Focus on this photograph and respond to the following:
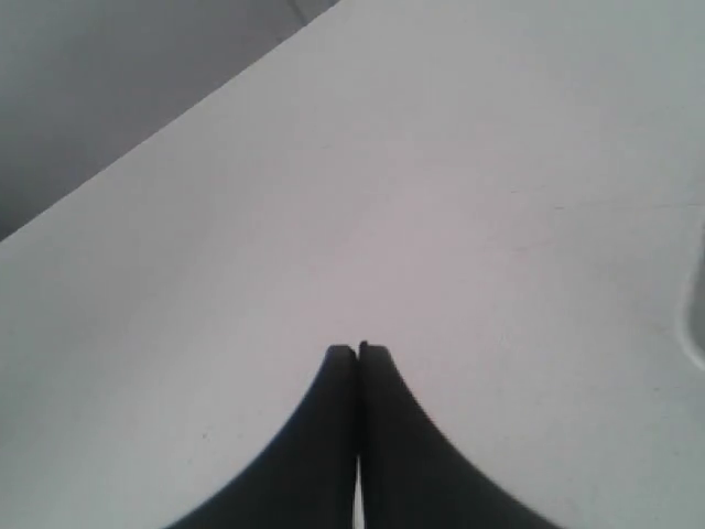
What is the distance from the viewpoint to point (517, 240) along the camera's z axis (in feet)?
1.159

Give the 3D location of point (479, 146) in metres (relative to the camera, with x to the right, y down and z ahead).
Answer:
(0.093, -0.068, 0.393)

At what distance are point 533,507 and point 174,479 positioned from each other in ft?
0.743

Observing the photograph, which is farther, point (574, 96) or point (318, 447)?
point (574, 96)

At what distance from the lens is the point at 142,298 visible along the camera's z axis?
438mm

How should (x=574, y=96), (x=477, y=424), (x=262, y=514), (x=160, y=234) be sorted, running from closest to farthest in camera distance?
(x=262, y=514)
(x=477, y=424)
(x=574, y=96)
(x=160, y=234)

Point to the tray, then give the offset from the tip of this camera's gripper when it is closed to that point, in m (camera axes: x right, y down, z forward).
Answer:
[694,320], offset (0.185, 0.012, 0.178)

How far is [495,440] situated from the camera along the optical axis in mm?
307

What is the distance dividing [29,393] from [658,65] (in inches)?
20.75

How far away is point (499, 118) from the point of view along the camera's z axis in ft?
1.302

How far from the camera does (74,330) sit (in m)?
0.448

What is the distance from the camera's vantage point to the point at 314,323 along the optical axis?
37.7 centimetres

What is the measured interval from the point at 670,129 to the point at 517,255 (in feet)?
0.413

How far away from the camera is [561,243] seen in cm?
34.3

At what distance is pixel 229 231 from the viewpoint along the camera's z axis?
0.437 m

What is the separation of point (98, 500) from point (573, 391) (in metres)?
0.319

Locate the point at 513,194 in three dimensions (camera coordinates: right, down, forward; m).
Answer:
(0.111, -0.031, 0.368)

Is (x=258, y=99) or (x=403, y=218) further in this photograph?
(x=258, y=99)
